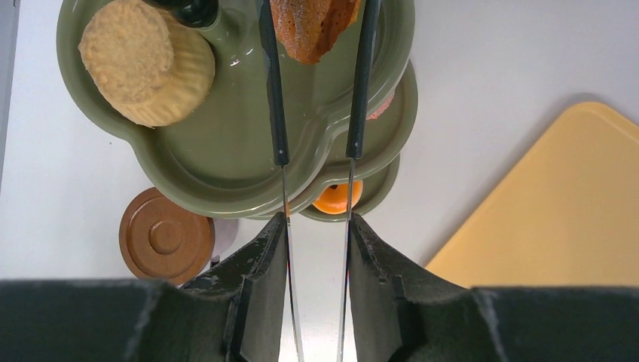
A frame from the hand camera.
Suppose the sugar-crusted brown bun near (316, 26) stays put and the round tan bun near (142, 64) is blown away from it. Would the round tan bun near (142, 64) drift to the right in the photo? no
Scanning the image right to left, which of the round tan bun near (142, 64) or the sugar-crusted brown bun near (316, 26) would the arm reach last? the round tan bun
